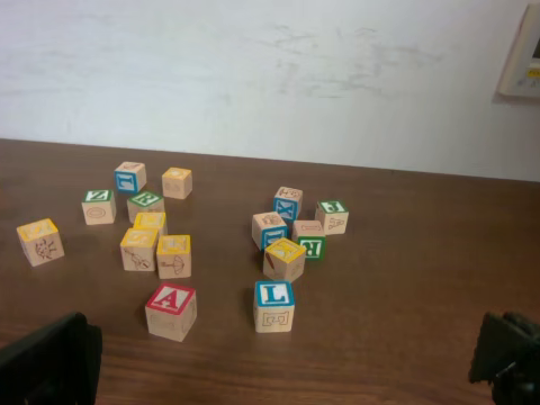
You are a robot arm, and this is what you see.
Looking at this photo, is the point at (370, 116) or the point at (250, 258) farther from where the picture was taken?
the point at (370, 116)
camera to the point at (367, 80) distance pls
0.568 m
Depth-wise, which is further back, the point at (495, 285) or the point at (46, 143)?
the point at (46, 143)
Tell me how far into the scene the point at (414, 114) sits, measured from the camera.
0.594 m
